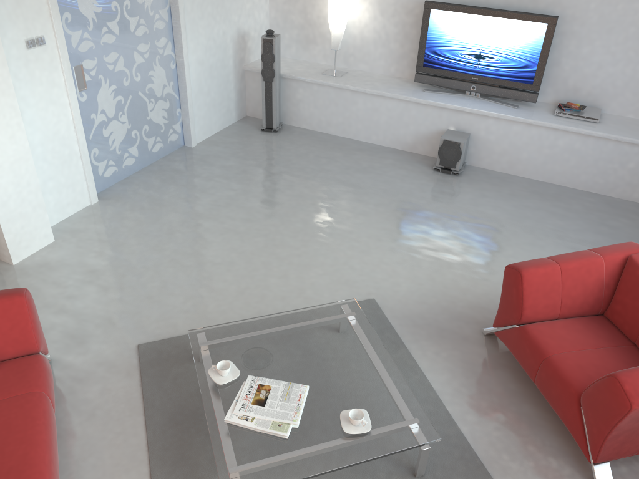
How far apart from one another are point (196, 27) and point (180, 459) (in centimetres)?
450

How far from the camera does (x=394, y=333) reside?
12.5ft

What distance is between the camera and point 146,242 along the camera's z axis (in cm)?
466

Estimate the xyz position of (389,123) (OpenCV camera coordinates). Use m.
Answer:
(0.81, -1.33, 6.38)

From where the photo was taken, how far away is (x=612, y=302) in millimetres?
3454

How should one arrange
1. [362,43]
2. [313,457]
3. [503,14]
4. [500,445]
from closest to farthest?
[313,457] < [500,445] < [503,14] < [362,43]

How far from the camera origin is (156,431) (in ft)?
10.1

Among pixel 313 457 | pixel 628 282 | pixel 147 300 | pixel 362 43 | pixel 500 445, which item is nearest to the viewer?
pixel 313 457

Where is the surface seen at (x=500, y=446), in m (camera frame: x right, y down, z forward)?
(1.01, 1.16, 3.09)

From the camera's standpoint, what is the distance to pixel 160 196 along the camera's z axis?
533cm

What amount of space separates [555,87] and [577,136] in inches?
29.4

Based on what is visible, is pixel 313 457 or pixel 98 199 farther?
pixel 98 199

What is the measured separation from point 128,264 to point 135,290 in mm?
356

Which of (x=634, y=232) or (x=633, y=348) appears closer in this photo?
(x=633, y=348)

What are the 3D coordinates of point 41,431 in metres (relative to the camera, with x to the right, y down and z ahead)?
(-1.31, 0.91, 2.62)

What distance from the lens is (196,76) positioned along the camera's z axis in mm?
6053

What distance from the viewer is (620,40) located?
5.50m

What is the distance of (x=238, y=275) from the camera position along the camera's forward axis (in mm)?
4323

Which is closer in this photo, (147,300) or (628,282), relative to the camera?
(628,282)

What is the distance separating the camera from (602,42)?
558 cm

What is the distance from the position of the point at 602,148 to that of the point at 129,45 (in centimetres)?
469

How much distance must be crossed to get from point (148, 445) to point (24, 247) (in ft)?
7.30

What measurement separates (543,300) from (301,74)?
4312mm
